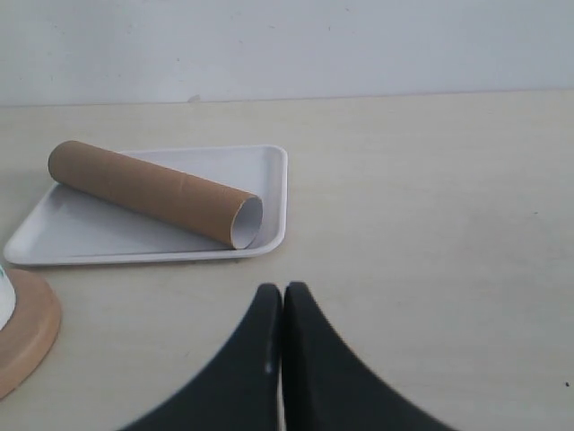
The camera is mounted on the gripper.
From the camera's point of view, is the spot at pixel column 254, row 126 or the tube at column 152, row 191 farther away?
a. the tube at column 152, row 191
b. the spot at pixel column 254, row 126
b. the spot at pixel column 254, row 126

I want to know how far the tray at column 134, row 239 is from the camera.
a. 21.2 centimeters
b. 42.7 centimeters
b. 42.7 centimeters

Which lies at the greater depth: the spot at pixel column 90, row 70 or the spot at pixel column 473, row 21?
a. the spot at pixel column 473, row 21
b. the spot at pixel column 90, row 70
b. the spot at pixel column 90, row 70

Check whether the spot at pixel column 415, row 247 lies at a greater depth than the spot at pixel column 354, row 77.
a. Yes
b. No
b. No

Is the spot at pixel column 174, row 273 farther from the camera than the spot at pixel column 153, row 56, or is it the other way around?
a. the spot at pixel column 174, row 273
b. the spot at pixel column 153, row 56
b. the spot at pixel column 153, row 56

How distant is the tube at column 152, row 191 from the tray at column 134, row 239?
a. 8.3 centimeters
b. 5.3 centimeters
b. 5.3 centimeters

